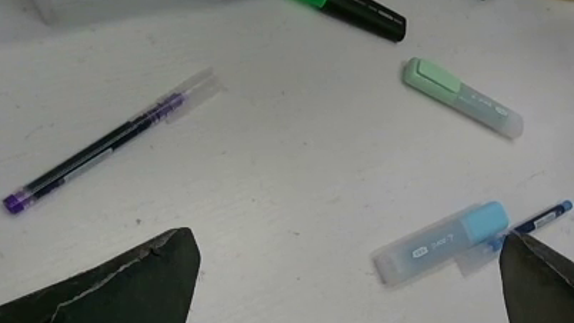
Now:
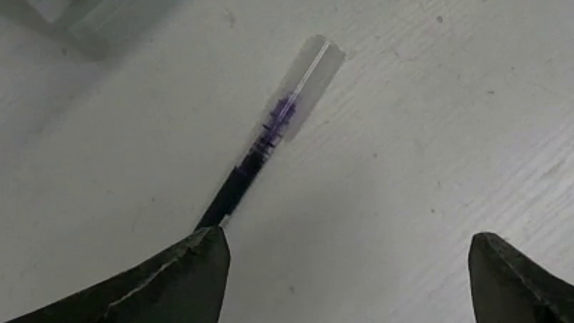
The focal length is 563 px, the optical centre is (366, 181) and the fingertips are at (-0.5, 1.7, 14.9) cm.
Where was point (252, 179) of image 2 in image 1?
[138, 133]
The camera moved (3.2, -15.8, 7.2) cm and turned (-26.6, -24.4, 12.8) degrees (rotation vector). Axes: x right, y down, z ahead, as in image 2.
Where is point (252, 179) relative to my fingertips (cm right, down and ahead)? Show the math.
In image 1: (138, 133)
Lens distortion: small
Without the rotation = (138, 133) rotated by (26.6, 24.4, -12.8) degrees = (342, -117)
Disparity in y = -117 - 179 = -296 px
Pixels from centre = -117 - 181 = -298 px
Depth = (focal length * move down - pixels from centre * move ahead) / disparity = (563 * (-15.8) - (-298) * 7.2) / (-296) = (-8895.4 - (-2145.6)) / (-296) = -6749.8 / (-296) = 22.8 cm
Right of the camera = (x - centre x) * depth / focal length = (252 - 366) * 22.8 / 563 = -4.6 cm
Down from the camera = (y - centre y) * depth / focal length = (179 - 181) * 22.8 / 563 = -0.1 cm
Offset = (right, down, depth) - fingertips = (-4.6, -0.1, 22.8) - (-0.5, 1.7, 14.9) = (-4.1, -1.8, 7.9) cm
Would the fingertips close on that exact spot? no
